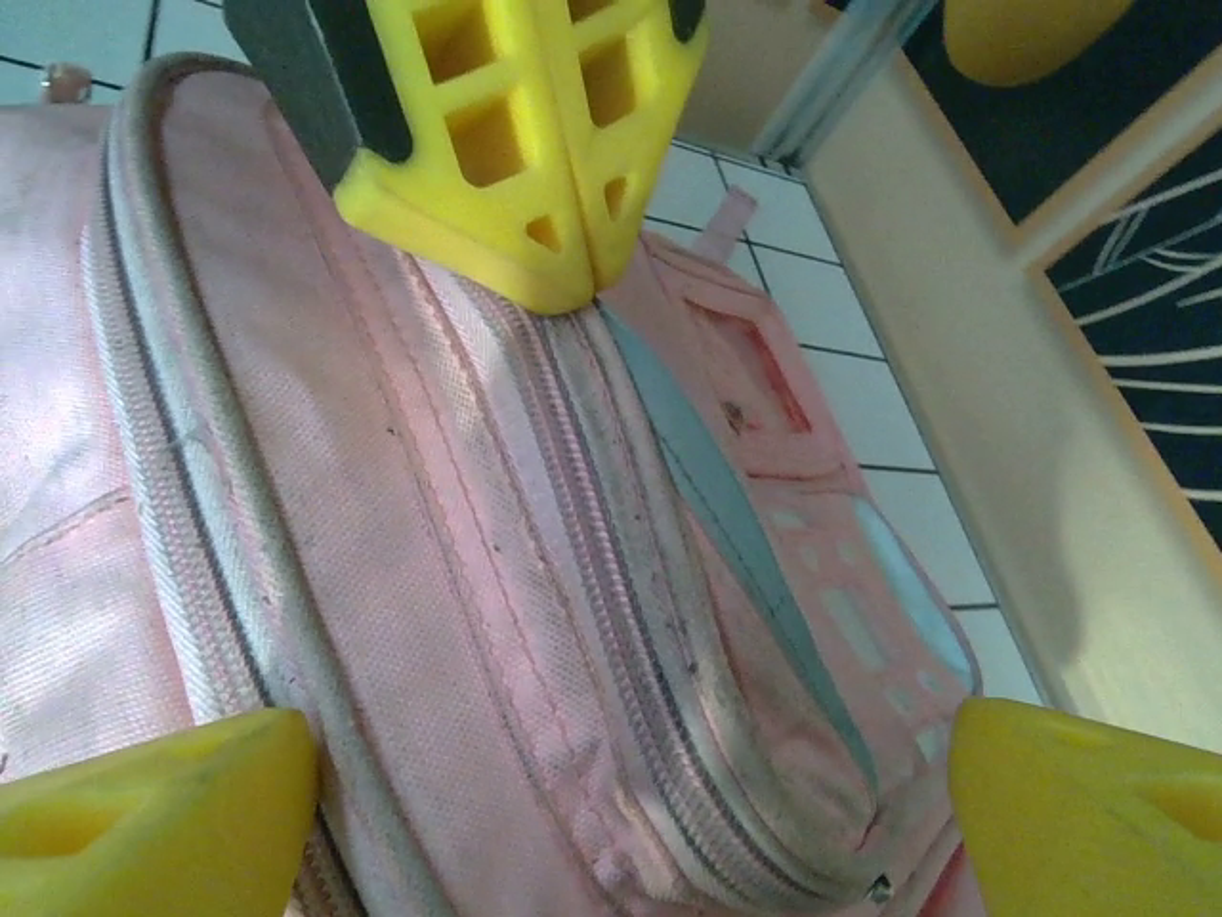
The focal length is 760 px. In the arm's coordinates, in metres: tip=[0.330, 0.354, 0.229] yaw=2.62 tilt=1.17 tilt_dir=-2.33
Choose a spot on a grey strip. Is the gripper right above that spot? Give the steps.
Grey strip: pixel (726, 516)
Going straight down, the gripper lands at: (569, 777)
Offset right in the image ≈ 0.020 m
Offset up in the image ≈ 0.041 m
Image right, in the arm's axes = (cos(yaw), sin(yaw)) = (cos(2.62), sin(2.62)) = (-0.867, 0.498)
Image up, in the arm's axes = (-sin(yaw), cos(yaw)) = (-0.498, -0.867)
Move = offset right × image right + offset up × image up = 0.020 × (-0.867, 0.498) + 0.041 × (-0.498, -0.867) = (-0.038, -0.026) m
Goal = tip + move = (0.330, 0.354) + (-0.038, -0.026) = (0.292, 0.328) m
Distance to move = √((-0.038)² + (-0.026)²) = 0.046 m
Lined up (within 0.02 m)? 0.046 ≥ 0.02, so no
